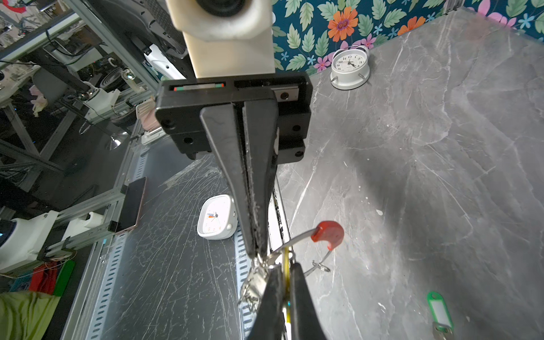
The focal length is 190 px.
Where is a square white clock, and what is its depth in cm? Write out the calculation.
Position in the image: (217, 217)
Edge pixels: (217, 195), (217, 239)
Apparent size = 239 - 195 = 44 px
Physical size ~ 9.6 cm
Distance from the camera = focal length * physical size / apparent size = 190 * 9.6 / 44 = 41.5 cm
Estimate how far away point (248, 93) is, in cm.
11.8
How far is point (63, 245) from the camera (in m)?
0.57
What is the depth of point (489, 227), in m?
0.32
